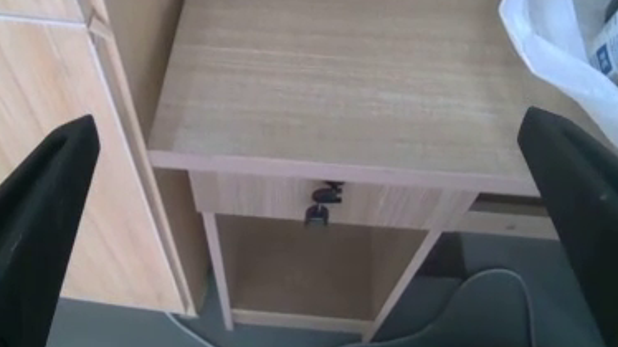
1. Find the distance between the point at column 491, row 329 and the camera. Tell me briefly.
It's roughly 1.156 meters from the lens.
2. depth from camera for the point at column 223, row 280
Tell me briefly.
Maybe 0.845 meters.
3. From where the camera stands, is the point at column 402, row 199 or the point at column 5, row 235 closer? Tell me briefly.
The point at column 5, row 235, I think.
